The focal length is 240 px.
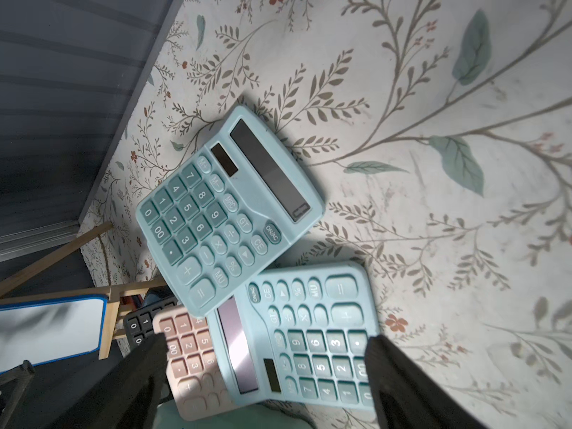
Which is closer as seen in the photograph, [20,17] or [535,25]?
[535,25]

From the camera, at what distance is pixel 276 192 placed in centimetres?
20.6

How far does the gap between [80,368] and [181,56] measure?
2.493 feet

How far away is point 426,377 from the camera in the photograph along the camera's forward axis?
7.3 cm

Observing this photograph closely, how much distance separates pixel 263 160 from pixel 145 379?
163mm

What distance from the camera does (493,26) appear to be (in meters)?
0.129

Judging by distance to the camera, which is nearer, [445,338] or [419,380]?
[419,380]

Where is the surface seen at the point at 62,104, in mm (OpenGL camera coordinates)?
(-304, 139, -300)

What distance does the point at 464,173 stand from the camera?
151 mm

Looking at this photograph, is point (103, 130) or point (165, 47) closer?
point (165, 47)

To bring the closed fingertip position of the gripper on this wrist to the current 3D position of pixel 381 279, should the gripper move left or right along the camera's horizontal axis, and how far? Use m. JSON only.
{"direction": "right", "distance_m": 0.079}

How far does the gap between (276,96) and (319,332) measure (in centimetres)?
19.1

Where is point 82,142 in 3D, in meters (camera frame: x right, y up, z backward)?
(-0.350, 0.116, -0.384)

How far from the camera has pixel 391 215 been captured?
0.175 m

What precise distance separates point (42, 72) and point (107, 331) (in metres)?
0.332

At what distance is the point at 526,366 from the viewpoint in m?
0.160

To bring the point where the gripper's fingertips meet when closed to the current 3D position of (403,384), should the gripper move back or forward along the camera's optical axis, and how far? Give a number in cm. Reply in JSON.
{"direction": "back", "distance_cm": 2.2}

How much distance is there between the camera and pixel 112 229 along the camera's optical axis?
471mm

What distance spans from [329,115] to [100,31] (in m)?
0.267

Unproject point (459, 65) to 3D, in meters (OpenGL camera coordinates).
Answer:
(0.095, 0.077, -0.139)

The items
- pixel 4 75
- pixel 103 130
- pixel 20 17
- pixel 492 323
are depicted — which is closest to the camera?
pixel 492 323

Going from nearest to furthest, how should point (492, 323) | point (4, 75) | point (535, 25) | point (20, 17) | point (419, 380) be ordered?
point (419, 380) → point (535, 25) → point (492, 323) → point (20, 17) → point (4, 75)

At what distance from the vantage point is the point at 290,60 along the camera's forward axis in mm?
188

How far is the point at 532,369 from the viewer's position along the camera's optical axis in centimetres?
15.9

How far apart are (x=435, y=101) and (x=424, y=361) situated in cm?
17.1

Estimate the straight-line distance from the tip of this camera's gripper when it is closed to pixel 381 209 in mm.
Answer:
122

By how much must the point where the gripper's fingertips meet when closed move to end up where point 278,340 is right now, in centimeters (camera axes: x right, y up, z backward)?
(-0.1, -6.0, -12.8)
